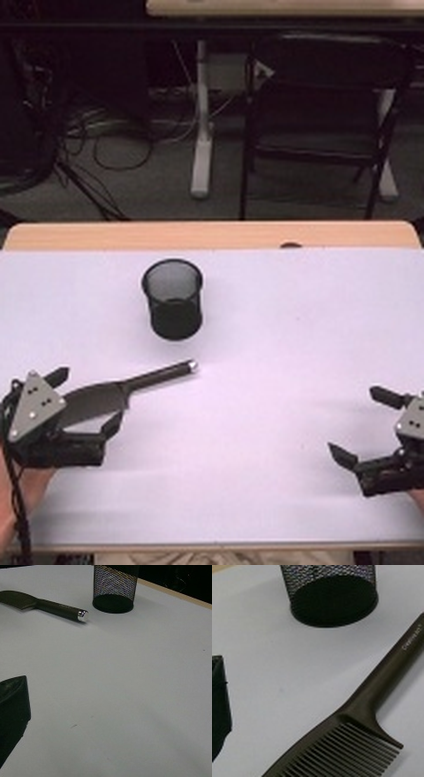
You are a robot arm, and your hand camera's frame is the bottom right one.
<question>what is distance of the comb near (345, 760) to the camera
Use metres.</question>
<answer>Around 0.169 m</answer>
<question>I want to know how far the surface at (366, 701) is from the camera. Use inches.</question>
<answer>Around 7.4 in</answer>
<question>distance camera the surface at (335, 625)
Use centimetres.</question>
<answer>Around 27.1 cm</answer>
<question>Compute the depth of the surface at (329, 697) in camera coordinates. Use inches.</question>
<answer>Around 8.4 in</answer>
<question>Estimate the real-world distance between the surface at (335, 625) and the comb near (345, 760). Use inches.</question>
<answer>Around 5.3 in</answer>
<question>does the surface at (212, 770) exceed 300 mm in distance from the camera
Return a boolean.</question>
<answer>False</answer>
